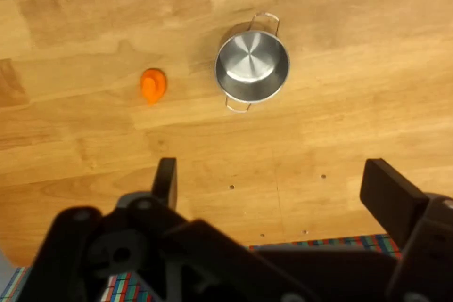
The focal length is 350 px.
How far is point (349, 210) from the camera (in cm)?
62.3
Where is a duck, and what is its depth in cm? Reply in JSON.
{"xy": [152, 85], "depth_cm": 49.0}
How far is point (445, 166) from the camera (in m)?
0.56
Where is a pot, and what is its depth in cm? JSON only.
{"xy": [250, 90], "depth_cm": 48.9}
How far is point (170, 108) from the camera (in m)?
0.55
